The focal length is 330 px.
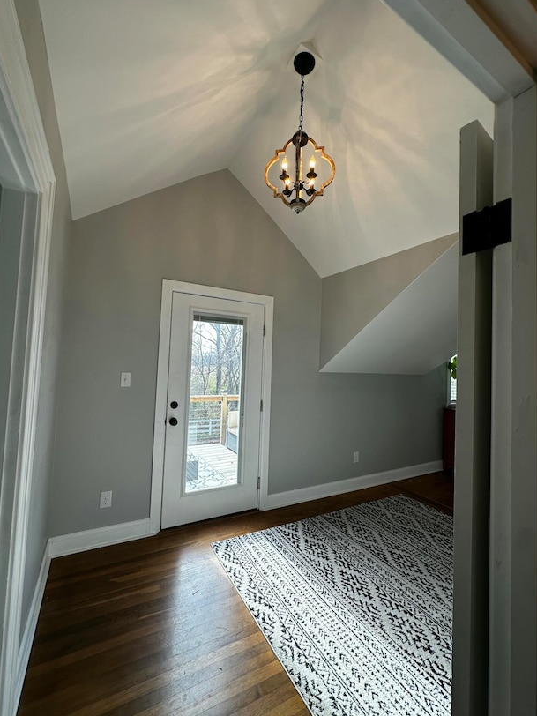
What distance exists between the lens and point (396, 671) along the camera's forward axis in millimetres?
1451

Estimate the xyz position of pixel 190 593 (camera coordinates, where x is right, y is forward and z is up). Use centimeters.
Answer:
(-44, 188, -133)

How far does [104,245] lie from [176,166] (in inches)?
29.8

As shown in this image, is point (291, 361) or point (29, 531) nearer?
point (29, 531)

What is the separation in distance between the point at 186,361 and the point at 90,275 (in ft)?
2.98

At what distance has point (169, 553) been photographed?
226cm

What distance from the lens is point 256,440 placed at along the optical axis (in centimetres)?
293

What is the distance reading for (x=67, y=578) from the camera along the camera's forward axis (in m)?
1.99

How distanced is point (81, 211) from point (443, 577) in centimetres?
330

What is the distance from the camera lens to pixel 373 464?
370 centimetres

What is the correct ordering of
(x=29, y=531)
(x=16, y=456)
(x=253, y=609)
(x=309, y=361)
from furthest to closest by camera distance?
(x=309, y=361) → (x=253, y=609) → (x=29, y=531) → (x=16, y=456)

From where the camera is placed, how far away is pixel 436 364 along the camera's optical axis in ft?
12.6

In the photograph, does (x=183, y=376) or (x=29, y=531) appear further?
(x=183, y=376)

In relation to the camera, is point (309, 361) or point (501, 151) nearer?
point (501, 151)

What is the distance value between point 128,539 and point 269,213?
289 centimetres

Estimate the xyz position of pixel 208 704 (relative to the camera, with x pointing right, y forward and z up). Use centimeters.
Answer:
(-23, 129, -134)

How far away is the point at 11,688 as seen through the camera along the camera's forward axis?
1.08 metres

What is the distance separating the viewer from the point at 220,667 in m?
1.44

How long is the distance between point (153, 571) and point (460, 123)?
3079mm

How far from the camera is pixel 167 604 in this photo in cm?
180

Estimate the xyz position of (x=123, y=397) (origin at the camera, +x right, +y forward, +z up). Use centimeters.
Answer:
(-106, 238, -28)

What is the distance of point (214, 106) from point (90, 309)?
150 centimetres

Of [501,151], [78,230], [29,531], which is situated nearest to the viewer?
[501,151]
